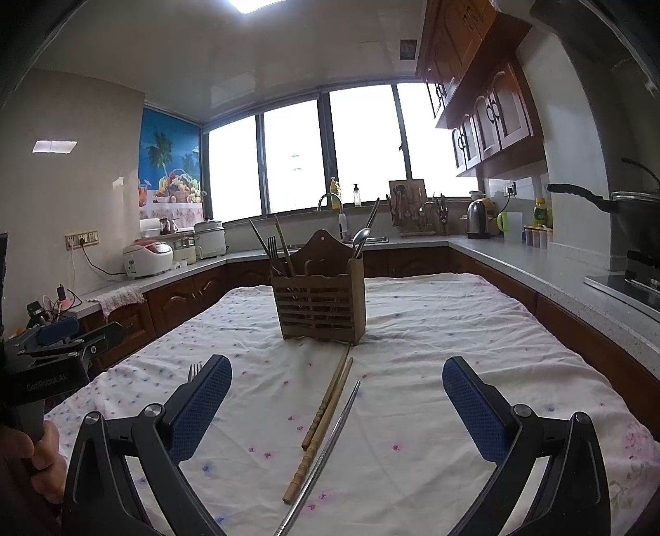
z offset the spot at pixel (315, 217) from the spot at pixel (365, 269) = 0.56 m
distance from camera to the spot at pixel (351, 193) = 2.04 m
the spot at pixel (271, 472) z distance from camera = 0.17 m
